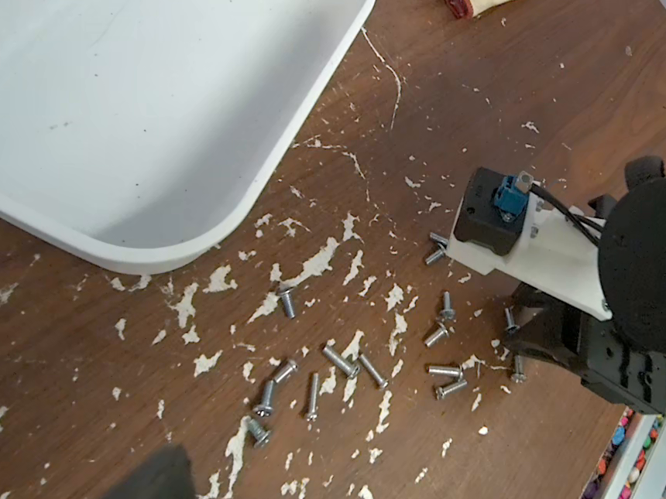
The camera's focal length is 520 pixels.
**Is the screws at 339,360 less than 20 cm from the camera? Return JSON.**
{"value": false}

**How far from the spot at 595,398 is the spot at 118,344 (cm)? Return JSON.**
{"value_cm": 30.4}

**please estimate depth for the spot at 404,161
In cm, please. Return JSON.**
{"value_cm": 36.7}

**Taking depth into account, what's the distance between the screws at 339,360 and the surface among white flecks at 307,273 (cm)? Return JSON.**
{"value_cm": 5.1}

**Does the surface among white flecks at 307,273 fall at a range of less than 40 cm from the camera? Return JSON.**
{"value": true}

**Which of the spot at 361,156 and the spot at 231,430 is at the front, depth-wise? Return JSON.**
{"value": "spot at 231,430"}

